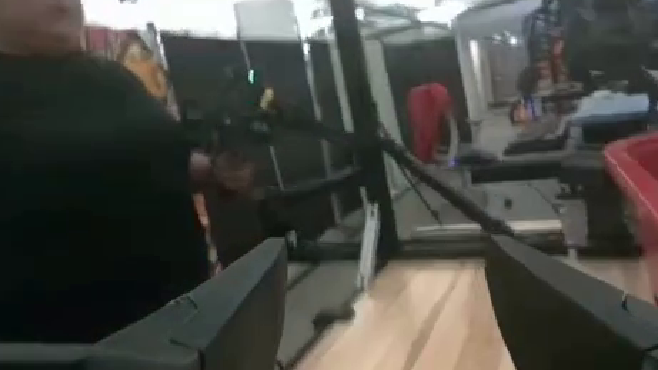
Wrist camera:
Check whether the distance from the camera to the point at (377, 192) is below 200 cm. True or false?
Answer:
True
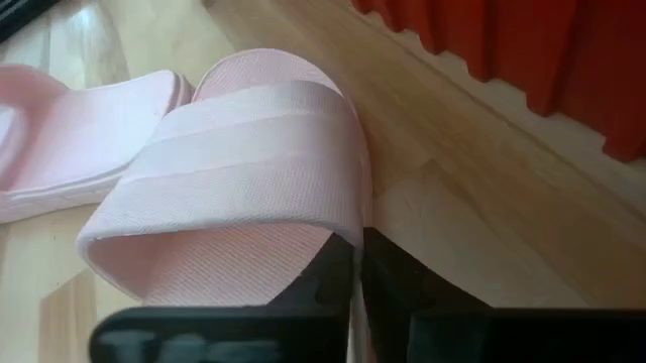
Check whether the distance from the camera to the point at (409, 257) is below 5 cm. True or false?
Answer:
False
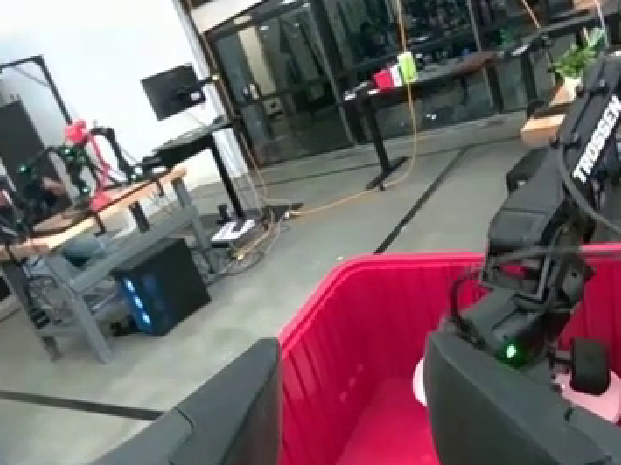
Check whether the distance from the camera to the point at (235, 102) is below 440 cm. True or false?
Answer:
False
